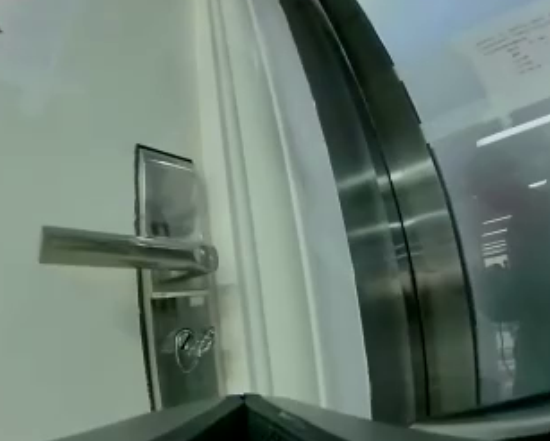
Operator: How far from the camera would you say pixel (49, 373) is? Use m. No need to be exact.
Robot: 0.13 meters
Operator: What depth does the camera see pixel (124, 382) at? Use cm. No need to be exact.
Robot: 17 centimeters
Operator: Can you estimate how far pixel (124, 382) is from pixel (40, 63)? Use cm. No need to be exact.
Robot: 32 centimeters
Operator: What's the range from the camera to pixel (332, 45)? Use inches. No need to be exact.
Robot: 28 inches
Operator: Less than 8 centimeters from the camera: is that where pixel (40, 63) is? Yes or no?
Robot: no
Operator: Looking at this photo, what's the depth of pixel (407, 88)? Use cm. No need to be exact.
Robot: 63 centimeters
